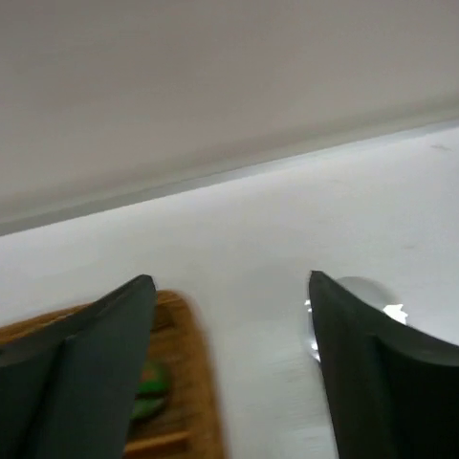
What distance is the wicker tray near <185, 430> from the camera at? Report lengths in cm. 29.3 cm
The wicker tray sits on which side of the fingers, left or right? Left
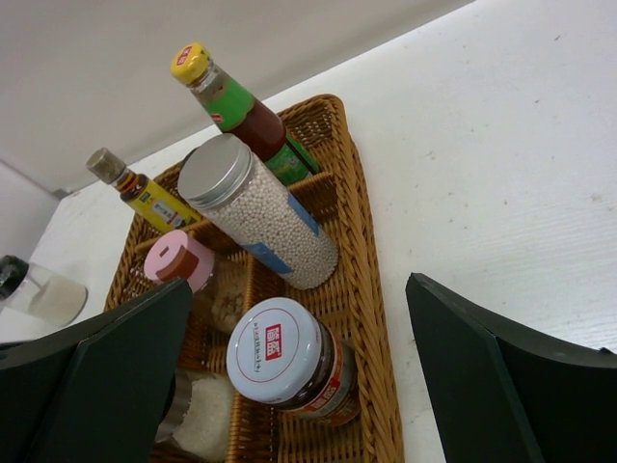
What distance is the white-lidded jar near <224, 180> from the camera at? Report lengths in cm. 24.6 cm
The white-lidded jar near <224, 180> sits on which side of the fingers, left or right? Left
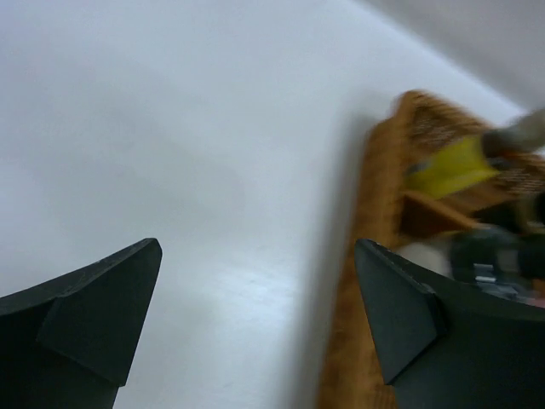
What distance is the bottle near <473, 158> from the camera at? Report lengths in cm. 26.3 cm
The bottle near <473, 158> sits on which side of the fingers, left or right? Right
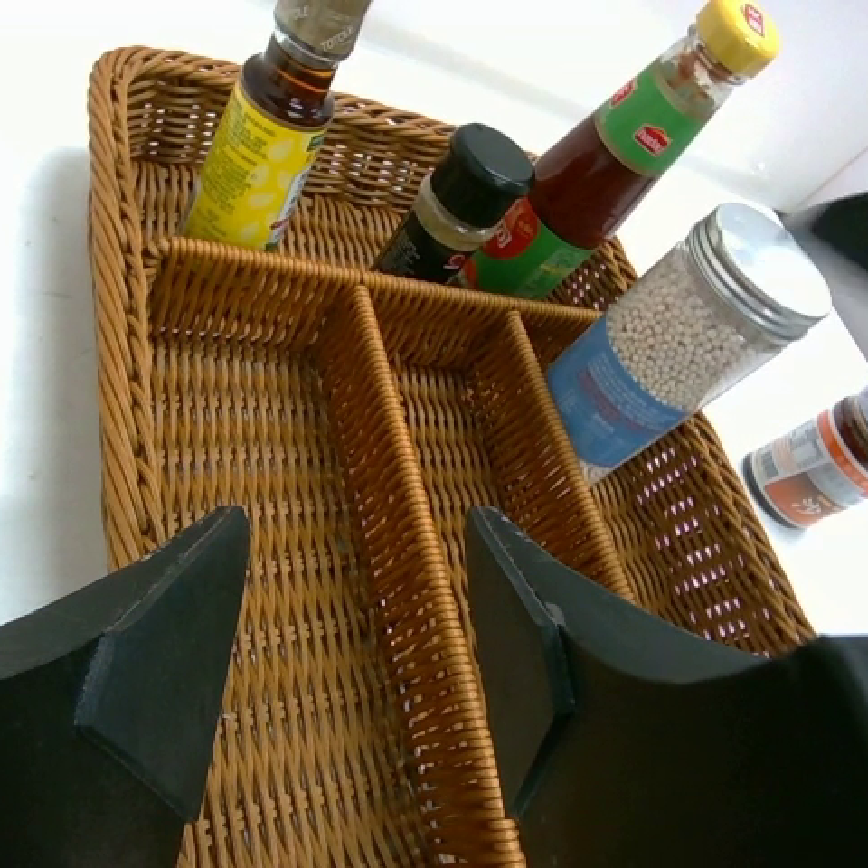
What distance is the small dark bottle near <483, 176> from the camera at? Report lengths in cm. 28.9 cm
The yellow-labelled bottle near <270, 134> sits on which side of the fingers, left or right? Left
